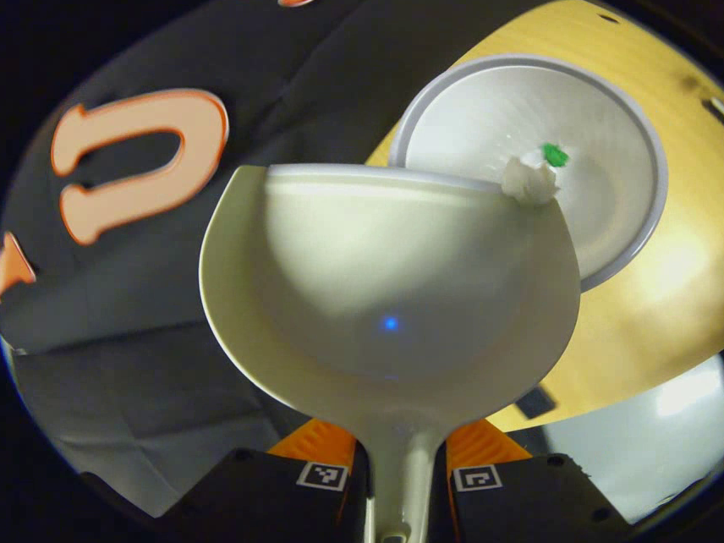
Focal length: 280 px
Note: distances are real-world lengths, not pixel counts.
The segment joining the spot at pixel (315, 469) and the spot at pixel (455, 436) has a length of 2.2 in.
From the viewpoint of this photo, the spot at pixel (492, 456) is 2.5 in away.
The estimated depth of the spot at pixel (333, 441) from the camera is 3.3 in.
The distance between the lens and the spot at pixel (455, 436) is 3.2 in.
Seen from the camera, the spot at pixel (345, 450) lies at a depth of 3.0 in.
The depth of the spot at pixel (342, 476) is 2.3 in.
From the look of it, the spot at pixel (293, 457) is 2.8 in from the camera.
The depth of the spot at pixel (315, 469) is 2.4 in.
